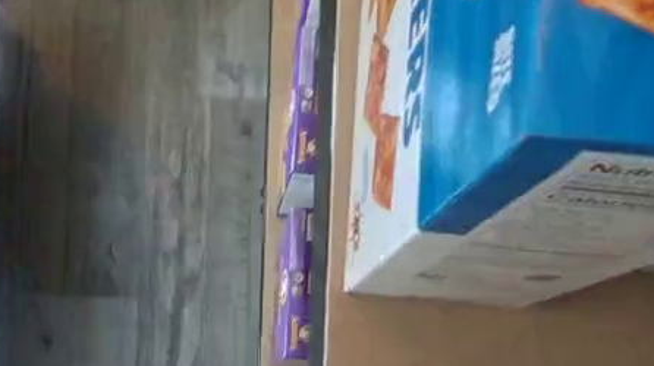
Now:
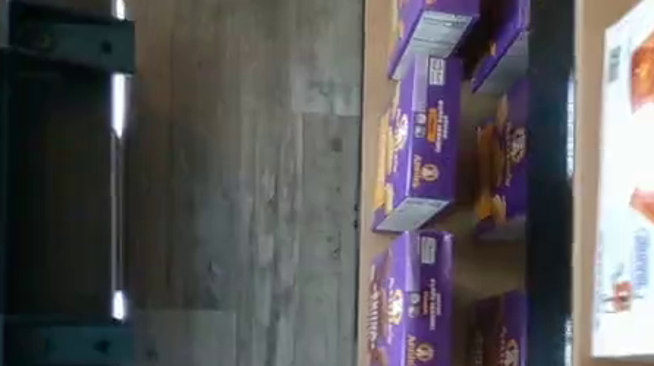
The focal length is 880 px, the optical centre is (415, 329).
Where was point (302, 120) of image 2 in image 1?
[210, 104]
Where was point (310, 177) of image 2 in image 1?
[218, 161]
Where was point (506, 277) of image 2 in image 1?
hidden
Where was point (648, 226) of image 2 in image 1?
[369, 135]
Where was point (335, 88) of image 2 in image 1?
[244, 73]
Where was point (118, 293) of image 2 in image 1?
out of view
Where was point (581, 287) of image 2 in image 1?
[335, 217]
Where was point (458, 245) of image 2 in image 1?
hidden
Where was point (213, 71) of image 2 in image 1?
[117, 51]
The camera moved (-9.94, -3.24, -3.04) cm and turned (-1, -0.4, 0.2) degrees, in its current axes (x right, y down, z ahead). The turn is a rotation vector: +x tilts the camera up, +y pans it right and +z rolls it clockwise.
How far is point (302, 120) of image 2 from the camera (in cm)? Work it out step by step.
Match in image 1: (210, 104)
Lens distortion: small
With the camera's turn undone = (210, 104) rotated by (1, 0.4, -0.2) degrees = (215, 89)
Parallax in x = 215 - 302 = -87 px
Pixels from centre = 215 - 415 = -200 px
Depth = (focal length * move right - pixels from centre * move ahead) / parallax = (880 * (-9.94) - (-200) * (-3.04)) / (-87) = (-8747.2 - 608) / (-87) = -9355.2 / (-87) = 107.5 cm
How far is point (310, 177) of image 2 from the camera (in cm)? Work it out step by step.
Match in image 1: (218, 161)
Lens distortion: small
With the camera's turn undone = (218, 161) rotated by (1, 0.4, -0.2) degrees = (223, 146)
Parallax in x = 223 - 310 = -87 px
Pixels from centre = 223 - 415 = -192 px
Depth = (focal length * move right - pixels from centre * move ahead) / parallax = (880 * (-9.94) - (-192) * (-3.04)) / (-87) = (-8747.2 - 583.68) / (-87) = -9330.88 / (-87) = 107.3 cm
